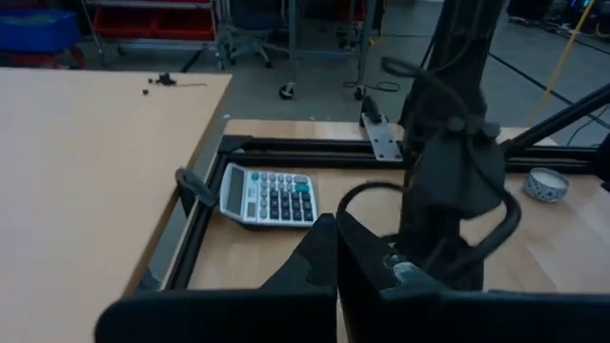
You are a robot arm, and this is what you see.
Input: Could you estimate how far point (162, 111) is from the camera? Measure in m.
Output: 0.718 metres
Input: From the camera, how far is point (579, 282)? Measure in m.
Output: 0.404 metres
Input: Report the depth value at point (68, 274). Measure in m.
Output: 0.373 metres
